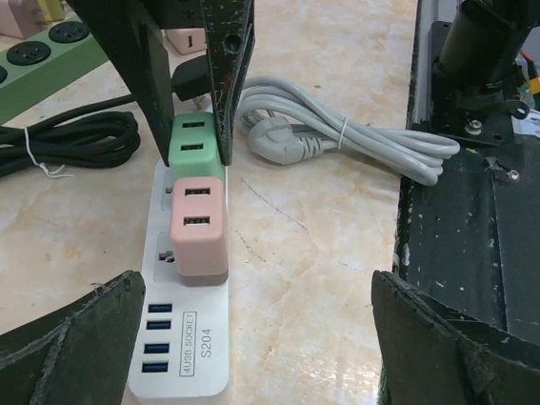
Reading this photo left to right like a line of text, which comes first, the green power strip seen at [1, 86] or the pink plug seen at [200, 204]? the green power strip
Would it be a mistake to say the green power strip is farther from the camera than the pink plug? no
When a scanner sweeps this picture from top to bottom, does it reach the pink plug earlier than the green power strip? no
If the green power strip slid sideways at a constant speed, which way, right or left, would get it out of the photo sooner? left
